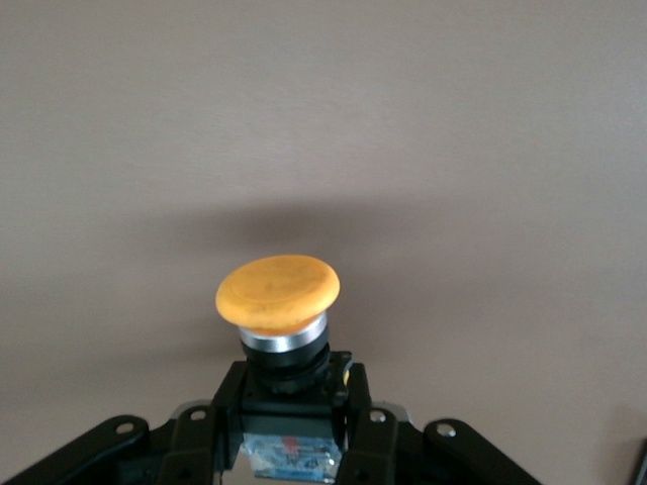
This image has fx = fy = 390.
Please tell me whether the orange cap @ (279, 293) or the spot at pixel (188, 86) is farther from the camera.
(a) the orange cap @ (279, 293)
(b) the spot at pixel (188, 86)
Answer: b
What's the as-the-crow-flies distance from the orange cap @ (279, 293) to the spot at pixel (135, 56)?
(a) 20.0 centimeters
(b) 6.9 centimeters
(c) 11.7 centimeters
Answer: a
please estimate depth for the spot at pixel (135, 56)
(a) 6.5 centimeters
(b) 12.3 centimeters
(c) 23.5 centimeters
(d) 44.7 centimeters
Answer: c
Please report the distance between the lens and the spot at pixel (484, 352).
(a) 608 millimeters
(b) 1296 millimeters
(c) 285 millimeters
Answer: c
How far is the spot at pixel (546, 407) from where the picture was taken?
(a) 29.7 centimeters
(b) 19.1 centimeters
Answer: a
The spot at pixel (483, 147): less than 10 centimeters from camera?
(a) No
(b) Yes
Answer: a
